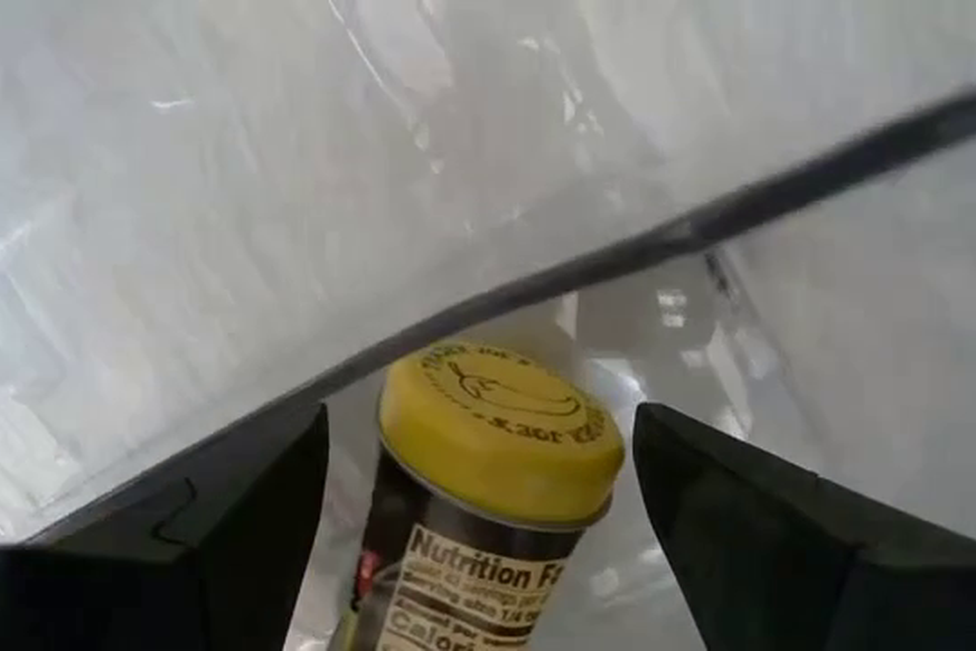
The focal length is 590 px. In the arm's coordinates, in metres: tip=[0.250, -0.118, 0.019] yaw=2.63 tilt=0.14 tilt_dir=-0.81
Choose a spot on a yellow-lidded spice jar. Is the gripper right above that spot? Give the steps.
Yellow-lidded spice jar: pixel (494, 498)
Where the gripper would land: (488, 432)
Gap right in the image ≈ 0.002 m
Gap up in the image ≈ 0.000 m
Image right, in the arm's axes = (cos(yaw), sin(yaw)) = (cos(2.63), sin(2.63)) = (-0.872, 0.490)
Image up, in the arm's axes = (-sin(yaw), cos(yaw)) = (-0.490, -0.872)
Move = gap right × image right + gap up × image up = 0.002 × (-0.872, 0.490) + 0.000 × (-0.490, -0.872) = (-0.002, 0.001) m
Target = tip + move = (0.250, -0.118) + (-0.002, 0.001) = (0.248, -0.117) m
Length of the move = √((-0.002)² + 0.001²) = 0.002 m
Lined up (within 0.02 m)? 0.002 < 0.02, so yes
